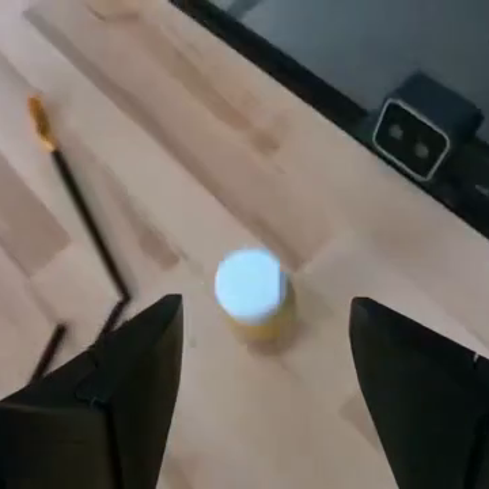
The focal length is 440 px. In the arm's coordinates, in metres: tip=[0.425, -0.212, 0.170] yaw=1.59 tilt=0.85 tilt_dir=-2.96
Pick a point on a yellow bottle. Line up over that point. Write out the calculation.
Yellow bottle: pixel (254, 294)
Going straight down, the gripper lands at: (298, 410)
Offset right in the picture ≈ -0.009 m
Offset up in the picture ≈ 0.029 m
Picture right, in the arm's axes = (cos(yaw), sin(yaw)) = (cos(1.59), sin(1.59)) = (-0.019, 1.000)
Picture up, in the arm's axes = (-sin(yaw), cos(yaw)) = (-1.000, -0.019)
Move = offset right × picture right + offset up × picture up = -0.009 × (-0.019, 1.000) + 0.029 × (-1.000, -0.019) = (-0.029, -0.010) m
Goal = tip + move = (0.425, -0.212) + (-0.029, -0.010) = (0.396, -0.222) m
Distance to move = √((-0.029)² + (-0.010)²) = 0.031 m
Lined up before the move (within 0.02 m)? 0.031 ≥ 0.02, so no
